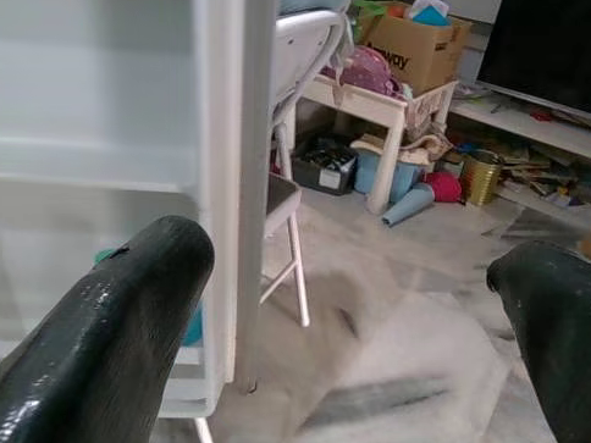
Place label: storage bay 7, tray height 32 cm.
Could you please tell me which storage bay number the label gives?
Storage bay 7.
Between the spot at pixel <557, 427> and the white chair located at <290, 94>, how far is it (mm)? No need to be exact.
Approximately 767 mm.
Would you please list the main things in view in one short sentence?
I can see a white folding chair, a white table, a cardboard box, a dark screen, a gold-coloured tin, a cluttered low shelf, a white unit with shelves and two black gripper fingers.
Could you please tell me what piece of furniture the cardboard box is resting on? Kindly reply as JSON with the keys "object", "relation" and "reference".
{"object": "cardboard box", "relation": "on", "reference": "white table"}
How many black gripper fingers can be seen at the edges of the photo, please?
There are two black gripper fingers.
